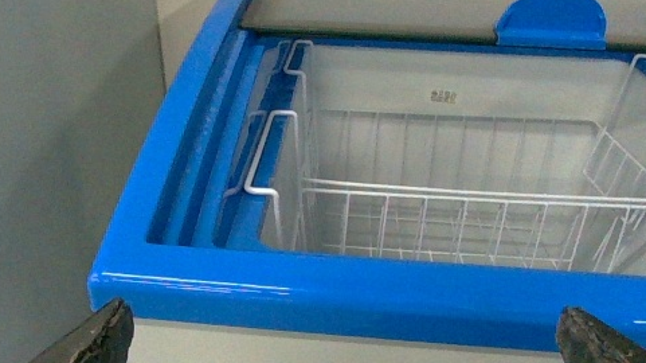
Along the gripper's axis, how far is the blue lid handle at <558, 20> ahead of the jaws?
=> The blue lid handle at <558, 20> is 35.9 cm ahead.
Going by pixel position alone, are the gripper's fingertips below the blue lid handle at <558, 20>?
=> Yes.
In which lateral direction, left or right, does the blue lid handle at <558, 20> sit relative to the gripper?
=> Easy: right.
